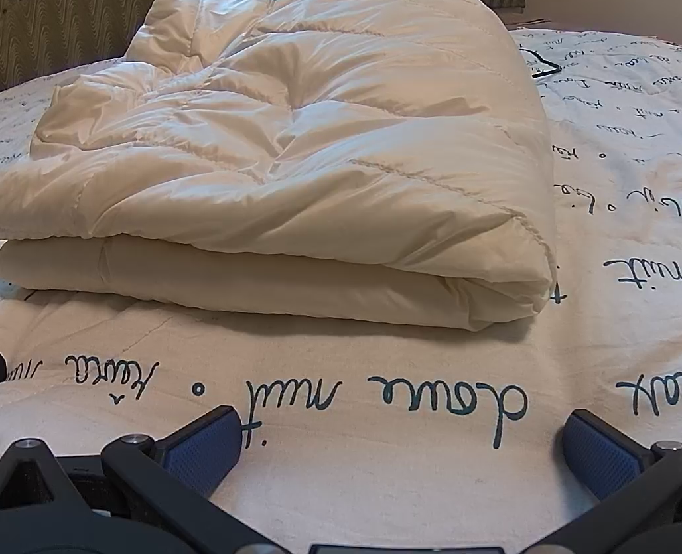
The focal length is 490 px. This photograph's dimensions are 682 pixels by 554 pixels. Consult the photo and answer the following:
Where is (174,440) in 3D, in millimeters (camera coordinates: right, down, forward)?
(-37, 35, 100)

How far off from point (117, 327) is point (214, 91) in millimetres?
119

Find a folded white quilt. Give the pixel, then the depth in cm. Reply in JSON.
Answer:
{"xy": [306, 172], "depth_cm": 16.3}

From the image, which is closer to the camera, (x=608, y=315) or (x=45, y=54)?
(x=608, y=315)

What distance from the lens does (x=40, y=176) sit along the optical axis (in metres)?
0.184

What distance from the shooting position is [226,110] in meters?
0.208

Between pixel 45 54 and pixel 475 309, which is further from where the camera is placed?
pixel 45 54

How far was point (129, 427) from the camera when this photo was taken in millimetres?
146

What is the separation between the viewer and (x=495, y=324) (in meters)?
0.166

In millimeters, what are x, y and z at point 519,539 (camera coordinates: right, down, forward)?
(43, 66, 106)

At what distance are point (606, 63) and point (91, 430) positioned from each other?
581 millimetres

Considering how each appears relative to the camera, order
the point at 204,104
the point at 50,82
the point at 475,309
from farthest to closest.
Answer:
the point at 50,82, the point at 204,104, the point at 475,309

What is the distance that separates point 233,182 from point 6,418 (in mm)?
123

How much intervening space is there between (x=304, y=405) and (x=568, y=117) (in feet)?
1.058

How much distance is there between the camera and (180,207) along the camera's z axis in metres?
0.165

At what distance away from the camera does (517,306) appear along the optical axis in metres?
0.155

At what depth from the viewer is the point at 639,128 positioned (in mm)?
339

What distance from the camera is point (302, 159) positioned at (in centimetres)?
17.7
